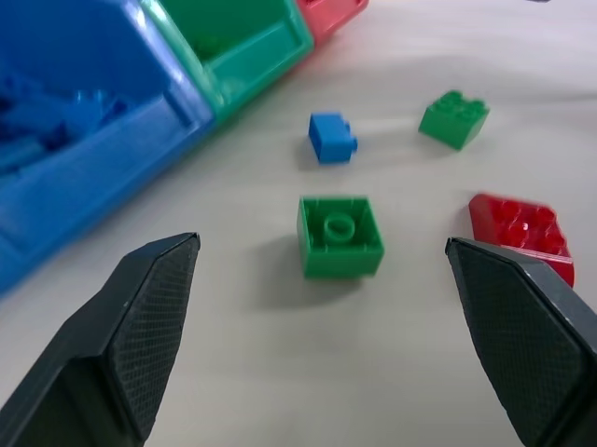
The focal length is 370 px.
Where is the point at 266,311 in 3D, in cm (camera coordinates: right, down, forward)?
(-1.3, 3.6, 15.2)

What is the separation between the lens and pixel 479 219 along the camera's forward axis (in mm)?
185

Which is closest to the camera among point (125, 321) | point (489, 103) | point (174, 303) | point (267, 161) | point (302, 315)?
point (125, 321)

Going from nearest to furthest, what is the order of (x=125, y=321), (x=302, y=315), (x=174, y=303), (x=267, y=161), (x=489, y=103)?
1. (x=125, y=321)
2. (x=174, y=303)
3. (x=302, y=315)
4. (x=267, y=161)
5. (x=489, y=103)

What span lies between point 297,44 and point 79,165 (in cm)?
17.4

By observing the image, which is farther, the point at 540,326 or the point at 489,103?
the point at 489,103

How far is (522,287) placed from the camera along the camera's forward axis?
0.07 meters

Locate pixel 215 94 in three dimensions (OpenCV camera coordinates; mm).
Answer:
(-42, -68, 191)

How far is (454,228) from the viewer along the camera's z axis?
0.19m

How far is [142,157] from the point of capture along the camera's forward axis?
0.16 m

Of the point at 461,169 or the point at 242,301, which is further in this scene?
the point at 461,169

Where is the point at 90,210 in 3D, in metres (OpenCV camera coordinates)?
(-0.080, -0.005, 0.141)

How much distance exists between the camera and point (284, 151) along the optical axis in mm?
222

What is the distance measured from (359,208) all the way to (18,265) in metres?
0.13

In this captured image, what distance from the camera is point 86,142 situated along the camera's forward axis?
145mm

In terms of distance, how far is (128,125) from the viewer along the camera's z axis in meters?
0.16

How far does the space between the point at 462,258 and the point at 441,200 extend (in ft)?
0.38

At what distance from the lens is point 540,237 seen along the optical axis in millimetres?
167

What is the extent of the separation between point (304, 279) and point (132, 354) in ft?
0.35

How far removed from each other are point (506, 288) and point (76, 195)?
145mm

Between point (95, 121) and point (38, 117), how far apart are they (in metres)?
0.04

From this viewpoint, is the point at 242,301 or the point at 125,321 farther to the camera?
the point at 242,301

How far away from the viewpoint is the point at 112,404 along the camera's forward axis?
0.06m
